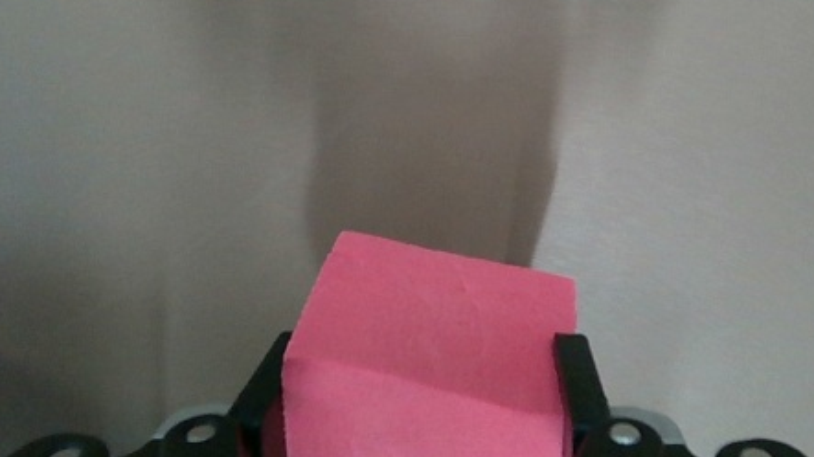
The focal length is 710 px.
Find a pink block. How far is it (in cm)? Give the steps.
Pixel: (427, 430)
Edge pixels: (285, 392), (563, 443)
Span in pixels = √((563 - 285)² + (443 - 392)²) = 283 px
Real span ≈ 5.4 cm
Depth = focal length × real span / span in pixels = 710 × 5.4 / 283 = 13.5 cm
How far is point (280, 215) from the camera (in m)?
0.221
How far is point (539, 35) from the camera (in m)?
0.201
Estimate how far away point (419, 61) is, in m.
0.205
